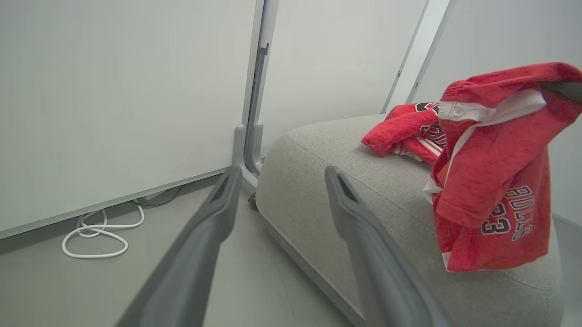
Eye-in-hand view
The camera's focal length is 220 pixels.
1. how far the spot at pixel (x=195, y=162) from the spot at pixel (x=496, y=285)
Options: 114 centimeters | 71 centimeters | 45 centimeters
71 centimeters
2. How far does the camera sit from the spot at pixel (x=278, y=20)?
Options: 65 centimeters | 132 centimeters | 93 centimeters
65 centimeters
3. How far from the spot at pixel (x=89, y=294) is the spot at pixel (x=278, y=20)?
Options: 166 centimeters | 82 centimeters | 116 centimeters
82 centimeters
